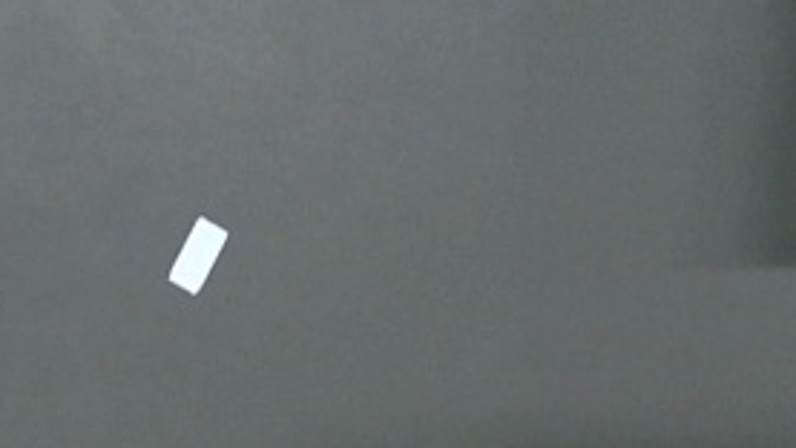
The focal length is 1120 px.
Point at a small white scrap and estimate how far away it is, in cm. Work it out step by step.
Location: (196, 257)
Edge pixels: (182, 288), (215, 221)
Apparent span = √((215 − 182)² + (288 − 221)²) = 75 px
Real span ≈ 3.9 cm
Depth = focal length × real span / apparent span = 1120 × 3.9 / 75 = 58.2 cm
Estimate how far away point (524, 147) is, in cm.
56.4
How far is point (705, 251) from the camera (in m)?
0.569
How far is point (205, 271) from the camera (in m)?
0.578
